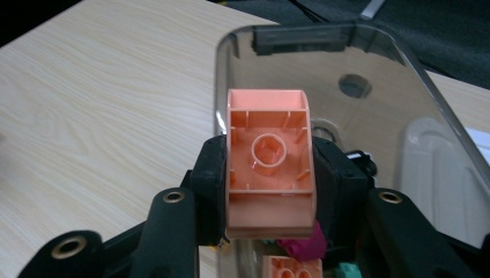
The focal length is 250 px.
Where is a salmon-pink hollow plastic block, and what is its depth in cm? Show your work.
Pixel: (271, 188)
Edges: (271, 90), (271, 238)
Size in the image = 238 - 90 = 148 px
Real size ≈ 5.9 cm
Depth = focal length * real size / size in the image = 250 * 5.9 / 148 = 10.0 cm
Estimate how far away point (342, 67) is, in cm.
26.8
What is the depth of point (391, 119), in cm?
32.8
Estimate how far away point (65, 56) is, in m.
0.416
